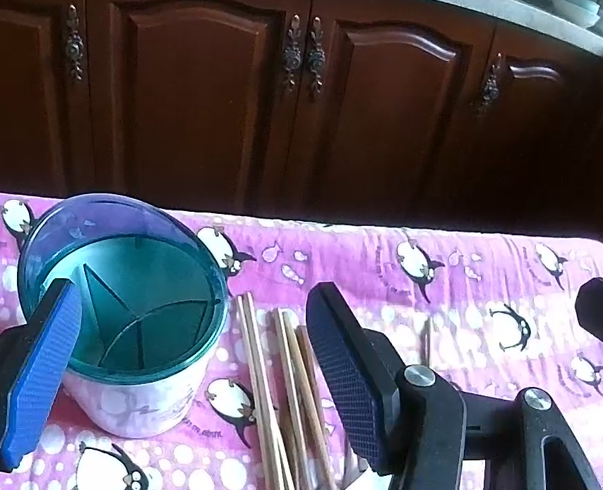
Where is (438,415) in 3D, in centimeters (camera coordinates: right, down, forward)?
(2.8, 3.3, 7.9)

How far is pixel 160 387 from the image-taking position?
0.704ft

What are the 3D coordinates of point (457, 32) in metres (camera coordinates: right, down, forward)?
(0.330, -0.395, 0.750)

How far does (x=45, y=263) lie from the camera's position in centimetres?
23.0

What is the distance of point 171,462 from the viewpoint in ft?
0.894

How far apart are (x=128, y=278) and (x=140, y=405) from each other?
0.292 ft

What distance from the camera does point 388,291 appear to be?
41.4 centimetres

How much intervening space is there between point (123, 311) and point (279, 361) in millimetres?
146

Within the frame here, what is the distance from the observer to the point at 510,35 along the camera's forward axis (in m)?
0.767

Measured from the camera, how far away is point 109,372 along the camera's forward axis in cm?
20.0

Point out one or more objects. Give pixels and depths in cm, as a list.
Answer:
- white utensil holder (142, 402): 22.3 cm
- pink penguin cloth (467, 289): 43.2 cm

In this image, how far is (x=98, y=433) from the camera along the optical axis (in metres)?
0.272

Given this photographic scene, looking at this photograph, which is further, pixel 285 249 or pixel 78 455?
pixel 285 249

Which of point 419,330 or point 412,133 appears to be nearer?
point 419,330

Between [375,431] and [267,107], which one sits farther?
[267,107]

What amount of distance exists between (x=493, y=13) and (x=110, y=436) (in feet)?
2.958

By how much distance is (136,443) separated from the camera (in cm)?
27.6

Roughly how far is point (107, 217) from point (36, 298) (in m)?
0.074
